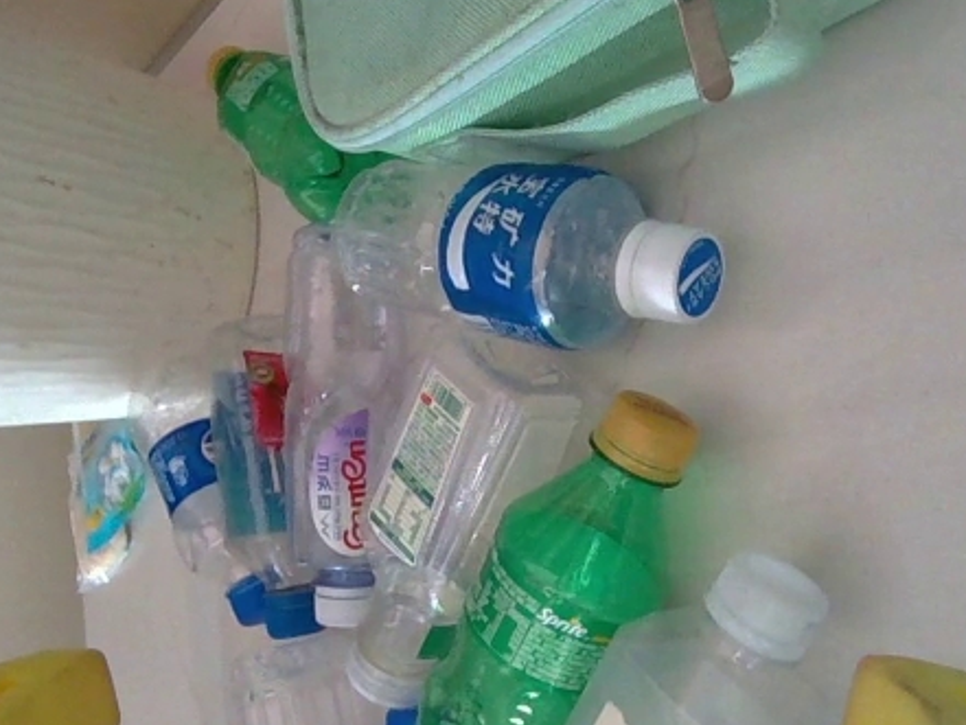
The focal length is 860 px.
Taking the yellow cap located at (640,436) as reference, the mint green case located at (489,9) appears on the left side in the photo.
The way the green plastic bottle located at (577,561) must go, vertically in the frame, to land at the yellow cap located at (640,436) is up.
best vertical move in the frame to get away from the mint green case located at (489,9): down
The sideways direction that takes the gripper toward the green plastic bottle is right.
